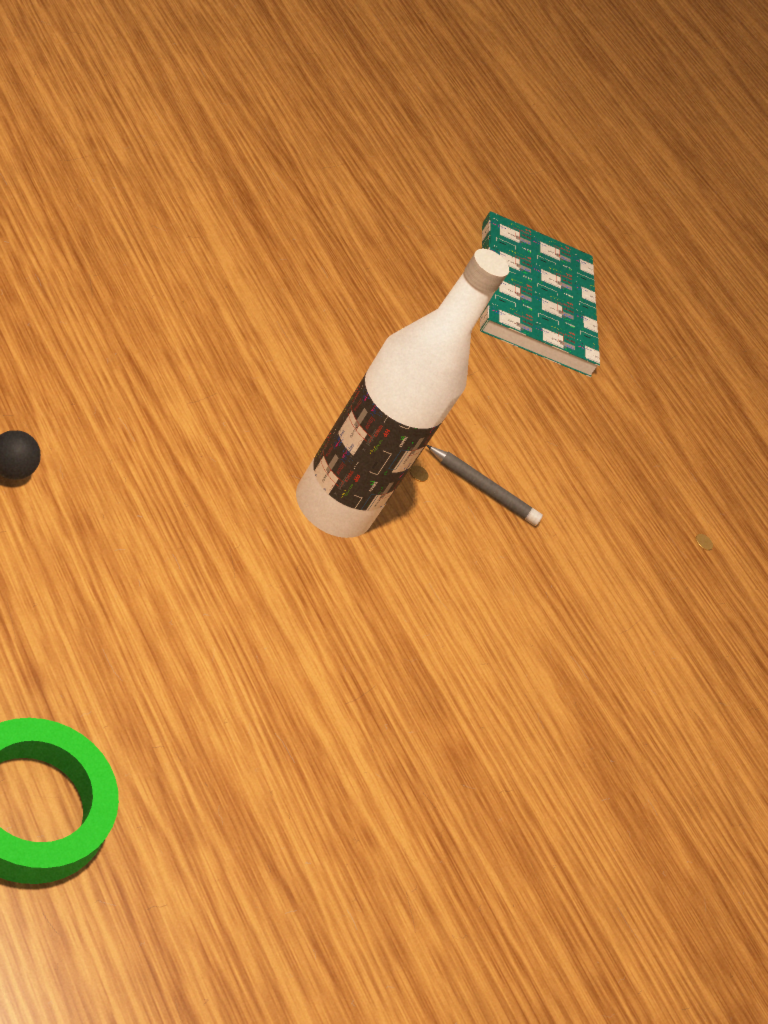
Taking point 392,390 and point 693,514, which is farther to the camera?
point 693,514

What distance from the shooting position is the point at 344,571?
1244 millimetres

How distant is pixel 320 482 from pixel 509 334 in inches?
16.23

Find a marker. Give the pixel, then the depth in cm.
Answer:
(487,485), 138.2 cm

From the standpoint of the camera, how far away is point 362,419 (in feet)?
3.871

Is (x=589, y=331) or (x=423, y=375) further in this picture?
(x=589, y=331)

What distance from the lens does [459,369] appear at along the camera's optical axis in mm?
1142

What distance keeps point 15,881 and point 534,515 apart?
2.093ft

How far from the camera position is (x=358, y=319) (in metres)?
1.478

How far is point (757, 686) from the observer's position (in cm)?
138.7

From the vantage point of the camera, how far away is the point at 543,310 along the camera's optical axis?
1.603m

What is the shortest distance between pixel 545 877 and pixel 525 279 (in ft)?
2.448

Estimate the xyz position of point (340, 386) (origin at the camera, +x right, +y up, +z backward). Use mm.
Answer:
(-43, 123, -1398)

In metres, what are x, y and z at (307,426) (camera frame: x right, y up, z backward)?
(-0.072, 0.080, -1.340)

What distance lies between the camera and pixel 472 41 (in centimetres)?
198.8

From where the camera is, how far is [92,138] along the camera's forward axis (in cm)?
147.4

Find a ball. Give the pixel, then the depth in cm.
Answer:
(18,455), 112.0 cm

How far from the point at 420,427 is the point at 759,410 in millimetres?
684

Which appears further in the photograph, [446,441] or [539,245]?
[539,245]
